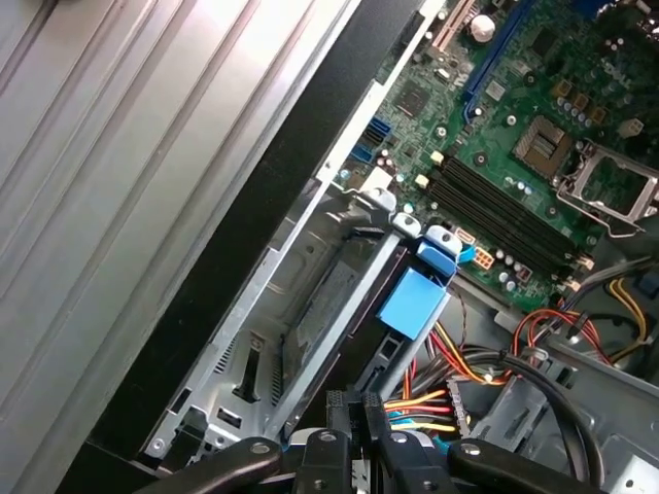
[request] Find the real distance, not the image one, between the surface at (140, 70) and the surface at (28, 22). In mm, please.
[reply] Close to 82mm.
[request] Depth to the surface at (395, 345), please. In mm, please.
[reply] About 182mm.
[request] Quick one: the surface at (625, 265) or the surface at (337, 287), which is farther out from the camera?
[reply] The surface at (625, 265) is farther.
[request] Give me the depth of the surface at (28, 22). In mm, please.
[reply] I'd say 292mm.
